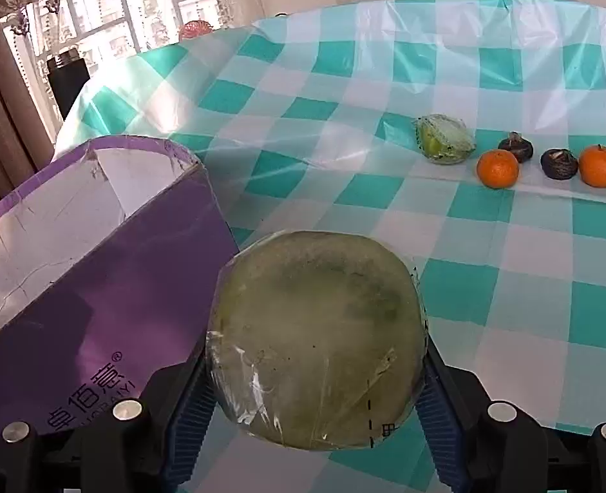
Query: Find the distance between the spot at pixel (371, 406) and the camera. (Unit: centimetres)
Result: It's roughly 8.9 centimetres from the lens.
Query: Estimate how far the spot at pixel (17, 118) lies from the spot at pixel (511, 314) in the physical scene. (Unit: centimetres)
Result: The distance is about 94.9 centimetres.
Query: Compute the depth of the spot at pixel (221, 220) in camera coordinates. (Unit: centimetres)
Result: The camera is 25.5 centimetres from the spot at pixel (221, 220).
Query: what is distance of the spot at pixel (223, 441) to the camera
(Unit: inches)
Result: The depth is 8.4 inches.
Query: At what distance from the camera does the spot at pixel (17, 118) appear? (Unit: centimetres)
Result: 68.1 centimetres, roughly.
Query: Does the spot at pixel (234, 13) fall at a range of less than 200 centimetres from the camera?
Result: Yep
